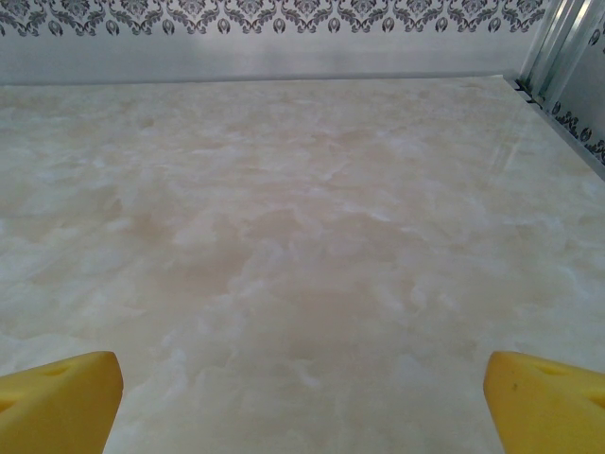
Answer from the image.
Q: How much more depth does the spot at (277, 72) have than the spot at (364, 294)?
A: 22.4 centimetres.
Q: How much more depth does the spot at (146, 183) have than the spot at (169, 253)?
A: 4.7 centimetres.
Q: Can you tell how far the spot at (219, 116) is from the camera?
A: 34.7 centimetres.
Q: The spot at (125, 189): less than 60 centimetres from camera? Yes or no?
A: Yes.
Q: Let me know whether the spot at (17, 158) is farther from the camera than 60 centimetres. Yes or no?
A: No.
